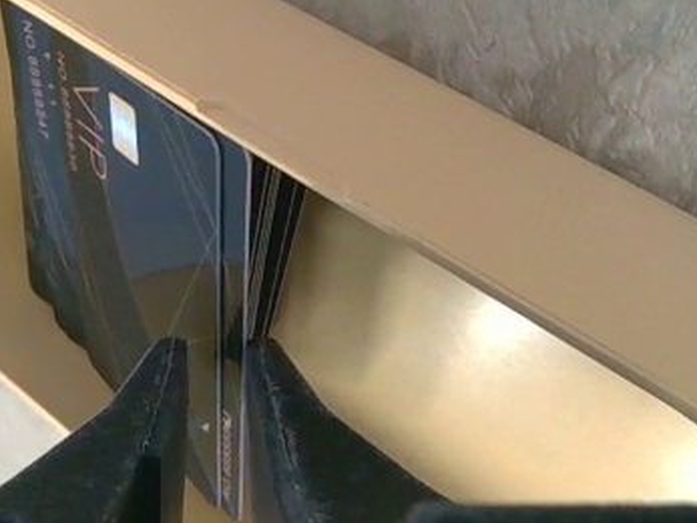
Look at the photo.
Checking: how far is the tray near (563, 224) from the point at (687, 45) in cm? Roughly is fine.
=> Close to 3 centimetres.
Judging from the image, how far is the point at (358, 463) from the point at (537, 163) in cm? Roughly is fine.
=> ~6 centimetres
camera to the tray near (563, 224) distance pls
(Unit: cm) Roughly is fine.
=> Approximately 12 centimetres.
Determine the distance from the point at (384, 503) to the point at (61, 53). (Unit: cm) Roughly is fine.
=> That's roughly 11 centimetres.
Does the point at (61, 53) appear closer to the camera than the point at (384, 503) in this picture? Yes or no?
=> no
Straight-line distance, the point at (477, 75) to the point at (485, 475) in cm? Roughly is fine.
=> Looks like 8 centimetres.
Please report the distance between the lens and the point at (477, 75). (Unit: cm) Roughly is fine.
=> Roughly 14 centimetres.
